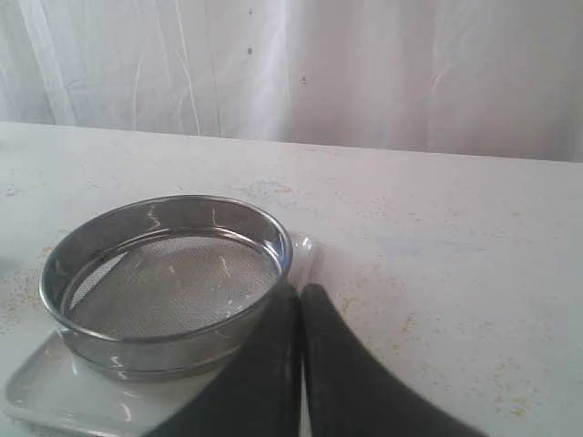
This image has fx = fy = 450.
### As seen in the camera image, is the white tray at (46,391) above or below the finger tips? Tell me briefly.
The white tray at (46,391) appears below the finger tips in the camera image.

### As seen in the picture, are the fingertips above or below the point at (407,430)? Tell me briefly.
In the picture, the fingertips are above the point at (407,430).

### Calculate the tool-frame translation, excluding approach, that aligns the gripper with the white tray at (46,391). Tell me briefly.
18 centimeters left and 17 centimeters down.

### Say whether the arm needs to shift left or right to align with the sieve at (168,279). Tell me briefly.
Hmm, left.

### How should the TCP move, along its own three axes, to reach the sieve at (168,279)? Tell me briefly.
Shift 12 centimeters left, 15 centimeters down and 28 centimeters forward.

